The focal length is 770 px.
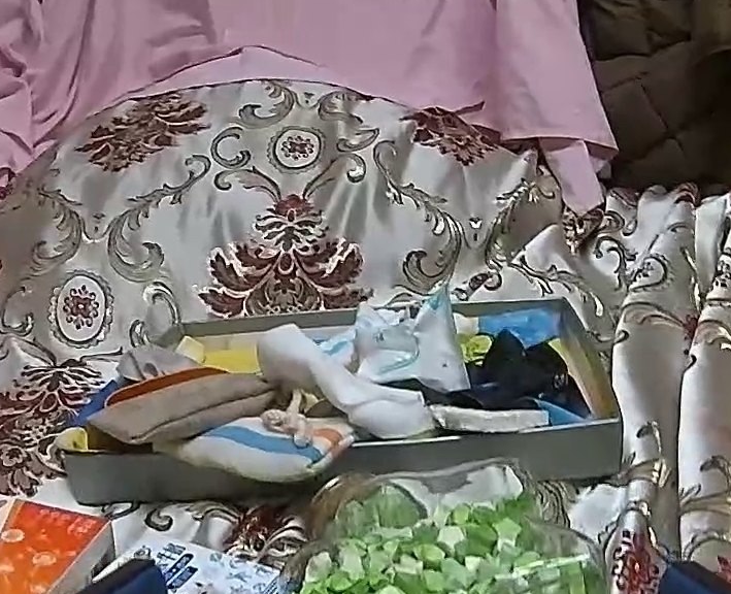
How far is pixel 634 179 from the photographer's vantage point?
2.944ft

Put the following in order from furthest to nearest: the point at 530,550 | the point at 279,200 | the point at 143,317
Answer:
the point at 279,200 → the point at 143,317 → the point at 530,550

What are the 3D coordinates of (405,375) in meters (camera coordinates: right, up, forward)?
(0.025, -0.050, 0.485)

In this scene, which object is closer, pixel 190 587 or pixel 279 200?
pixel 190 587

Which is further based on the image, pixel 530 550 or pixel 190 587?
pixel 190 587

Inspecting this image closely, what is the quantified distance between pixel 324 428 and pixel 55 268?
42.5cm

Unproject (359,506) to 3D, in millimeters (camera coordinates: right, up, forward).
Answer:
(-4, -104, 373)

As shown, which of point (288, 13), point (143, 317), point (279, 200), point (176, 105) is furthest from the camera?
point (288, 13)

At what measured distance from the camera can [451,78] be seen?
1168 millimetres

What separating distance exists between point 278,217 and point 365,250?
0.321ft

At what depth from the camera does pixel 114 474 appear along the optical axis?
46.0cm

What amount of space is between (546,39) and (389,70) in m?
0.33

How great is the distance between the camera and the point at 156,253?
2.470 ft

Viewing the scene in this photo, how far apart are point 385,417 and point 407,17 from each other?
2.961 feet

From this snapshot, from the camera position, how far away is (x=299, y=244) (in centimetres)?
77.8

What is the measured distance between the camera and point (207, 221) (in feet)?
2.57

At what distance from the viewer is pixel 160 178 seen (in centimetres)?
81.2

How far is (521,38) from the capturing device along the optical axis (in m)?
0.90

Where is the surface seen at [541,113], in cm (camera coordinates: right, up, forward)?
(21.0, 22.5, 89.5)

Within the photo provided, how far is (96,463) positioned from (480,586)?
0.885ft

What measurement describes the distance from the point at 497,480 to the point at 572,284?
15.10 inches

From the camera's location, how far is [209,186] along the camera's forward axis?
808mm

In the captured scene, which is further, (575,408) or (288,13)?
(288,13)
